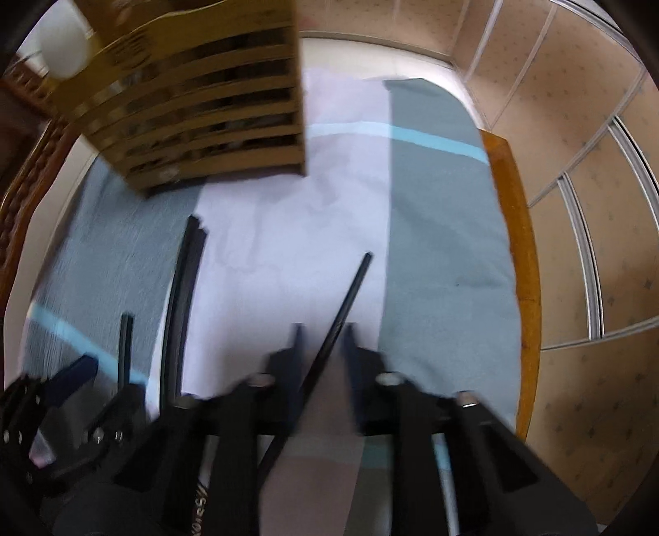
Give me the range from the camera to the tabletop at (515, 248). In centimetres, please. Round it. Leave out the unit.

15

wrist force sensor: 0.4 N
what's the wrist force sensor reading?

0.4 N

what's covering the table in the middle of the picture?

a striped cloth

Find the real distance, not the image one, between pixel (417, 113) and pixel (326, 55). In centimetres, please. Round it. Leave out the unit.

127

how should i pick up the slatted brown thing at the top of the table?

grip it gently by one of its edges and keep it level in case there's something in it.

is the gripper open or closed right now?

looks open

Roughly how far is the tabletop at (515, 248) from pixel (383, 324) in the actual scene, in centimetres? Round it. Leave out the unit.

12

